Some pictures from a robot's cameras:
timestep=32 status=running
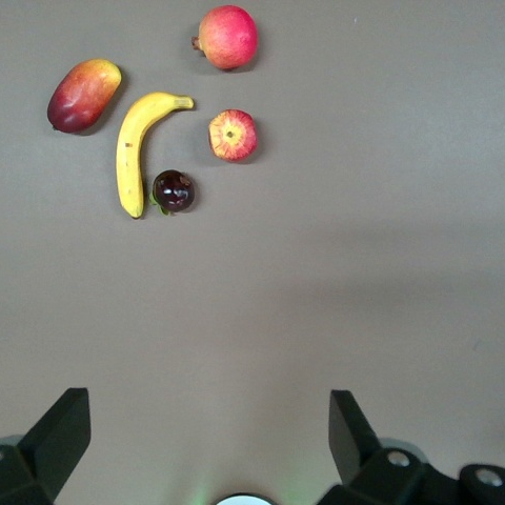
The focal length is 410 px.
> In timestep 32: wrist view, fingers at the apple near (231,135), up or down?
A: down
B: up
B
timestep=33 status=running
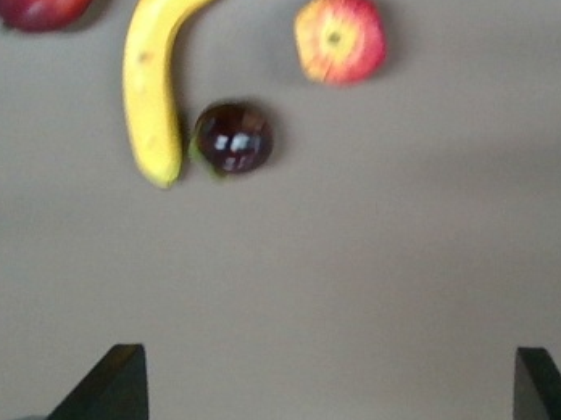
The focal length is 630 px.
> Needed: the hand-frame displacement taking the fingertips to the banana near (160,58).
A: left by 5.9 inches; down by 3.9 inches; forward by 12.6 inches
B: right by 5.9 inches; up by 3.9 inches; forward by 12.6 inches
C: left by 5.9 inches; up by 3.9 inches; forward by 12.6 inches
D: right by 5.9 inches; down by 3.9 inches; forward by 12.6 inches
C
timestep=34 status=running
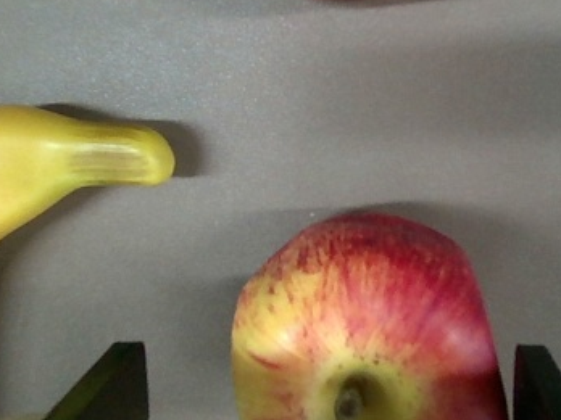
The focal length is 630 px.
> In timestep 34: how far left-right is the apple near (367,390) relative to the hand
right by 0.4 inches
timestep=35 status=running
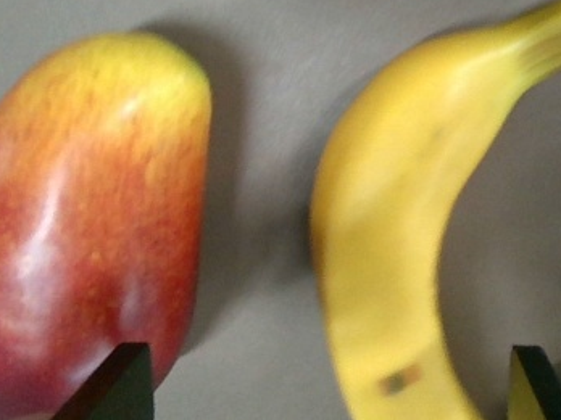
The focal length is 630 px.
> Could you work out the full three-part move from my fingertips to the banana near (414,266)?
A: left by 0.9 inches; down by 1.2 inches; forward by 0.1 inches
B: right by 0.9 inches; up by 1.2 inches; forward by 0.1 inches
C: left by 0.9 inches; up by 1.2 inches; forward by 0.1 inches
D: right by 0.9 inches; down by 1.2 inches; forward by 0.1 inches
B
